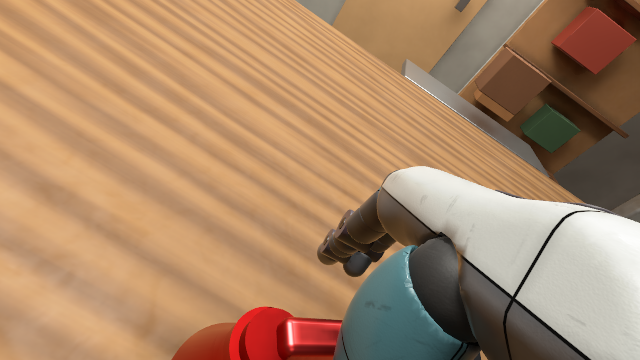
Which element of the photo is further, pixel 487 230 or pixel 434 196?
pixel 434 196

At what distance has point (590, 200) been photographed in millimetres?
3437

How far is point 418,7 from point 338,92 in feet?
8.536

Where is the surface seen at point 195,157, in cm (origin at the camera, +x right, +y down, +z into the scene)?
(-14.6, -2.6, 37.2)

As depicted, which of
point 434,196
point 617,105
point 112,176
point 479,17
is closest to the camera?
point 434,196

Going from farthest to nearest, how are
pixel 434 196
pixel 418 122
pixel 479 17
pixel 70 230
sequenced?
1. pixel 479 17
2. pixel 418 122
3. pixel 70 230
4. pixel 434 196

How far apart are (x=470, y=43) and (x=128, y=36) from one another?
313.0 centimetres

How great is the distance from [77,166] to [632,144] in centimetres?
424.1

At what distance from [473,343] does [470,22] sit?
3.345 meters

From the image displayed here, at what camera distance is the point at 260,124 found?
48.2cm

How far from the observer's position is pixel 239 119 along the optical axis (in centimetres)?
46.4

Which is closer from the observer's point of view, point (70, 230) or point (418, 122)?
point (70, 230)

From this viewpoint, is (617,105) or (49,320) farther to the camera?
(617,105)

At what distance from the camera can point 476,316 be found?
0.250 feet

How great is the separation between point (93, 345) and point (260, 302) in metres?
0.126

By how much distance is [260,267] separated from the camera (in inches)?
12.49

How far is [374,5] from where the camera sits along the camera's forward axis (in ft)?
9.426

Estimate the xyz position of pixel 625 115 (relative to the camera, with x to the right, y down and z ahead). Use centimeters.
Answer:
(207.3, -43.8, 215.2)

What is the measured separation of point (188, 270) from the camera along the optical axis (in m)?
0.279

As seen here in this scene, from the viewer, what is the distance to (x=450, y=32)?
9.332ft

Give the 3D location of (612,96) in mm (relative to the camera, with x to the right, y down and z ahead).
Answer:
(1946, -555, 2110)

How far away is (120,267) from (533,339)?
281 millimetres

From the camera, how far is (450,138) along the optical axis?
903mm
